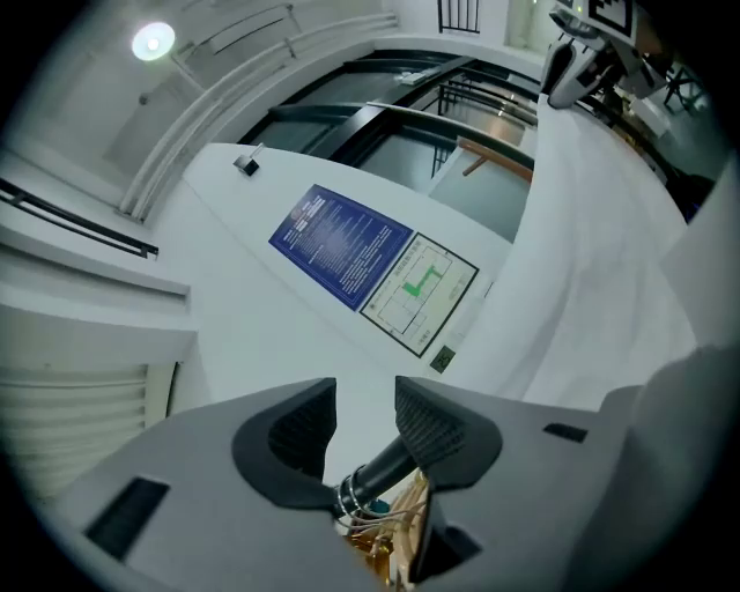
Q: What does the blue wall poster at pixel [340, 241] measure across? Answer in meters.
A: Approximately 0.293 m.
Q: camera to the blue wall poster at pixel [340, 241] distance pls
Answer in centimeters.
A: Approximately 54.6 cm.
